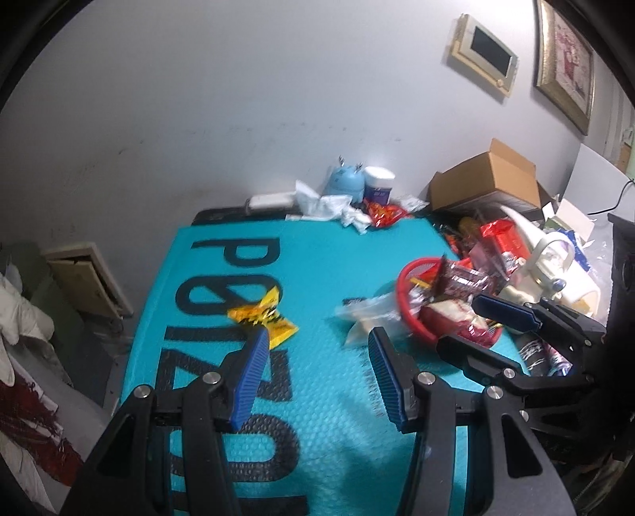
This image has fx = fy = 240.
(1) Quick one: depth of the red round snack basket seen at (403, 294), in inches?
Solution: 12.1in
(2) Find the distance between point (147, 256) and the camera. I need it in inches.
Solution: 24.6in
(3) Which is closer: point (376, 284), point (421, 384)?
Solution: point (421, 384)
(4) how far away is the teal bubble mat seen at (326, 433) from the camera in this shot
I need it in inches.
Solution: 8.7in
